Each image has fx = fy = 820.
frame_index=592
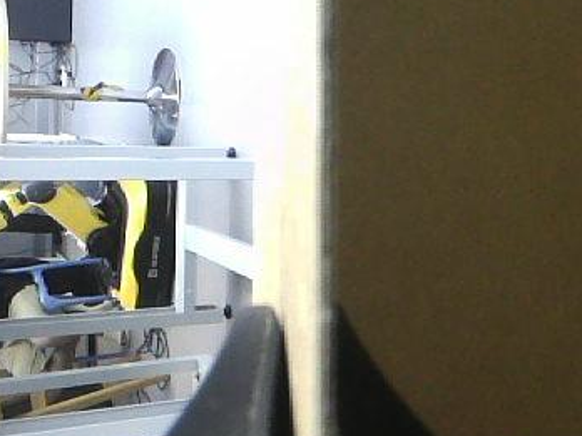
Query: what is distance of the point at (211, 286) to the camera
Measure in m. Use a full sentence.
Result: The distance between the lens and the point at (211, 286) is 2.98 metres.
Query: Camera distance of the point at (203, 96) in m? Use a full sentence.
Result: The point at (203, 96) is at a depth of 3.12 metres.
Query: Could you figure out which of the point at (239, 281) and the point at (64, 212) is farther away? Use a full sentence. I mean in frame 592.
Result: For the point at (239, 281) versus the point at (64, 212), the deeper object is the point at (64, 212).
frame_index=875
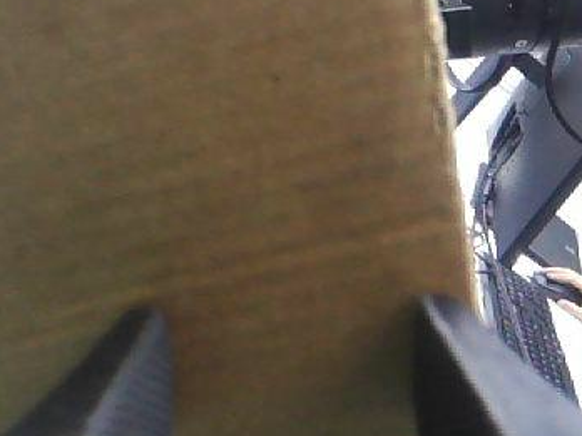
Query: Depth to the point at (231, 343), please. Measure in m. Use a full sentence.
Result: Judging by eye, the point at (231, 343) is 0.12 metres from the camera.
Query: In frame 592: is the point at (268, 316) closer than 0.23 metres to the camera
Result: yes
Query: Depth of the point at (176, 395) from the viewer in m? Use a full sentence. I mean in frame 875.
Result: The distance between the camera and the point at (176, 395) comes out to 0.12 metres.
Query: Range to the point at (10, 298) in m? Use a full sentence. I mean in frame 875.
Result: In camera coordinates, the point at (10, 298) has a depth of 0.12 metres.
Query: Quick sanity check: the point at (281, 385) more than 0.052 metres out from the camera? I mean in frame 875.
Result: yes
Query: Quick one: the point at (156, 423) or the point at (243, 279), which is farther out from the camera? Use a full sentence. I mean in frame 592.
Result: From the camera's viewpoint, the farther of the point at (243, 279) and the point at (156, 423) is the point at (243, 279).
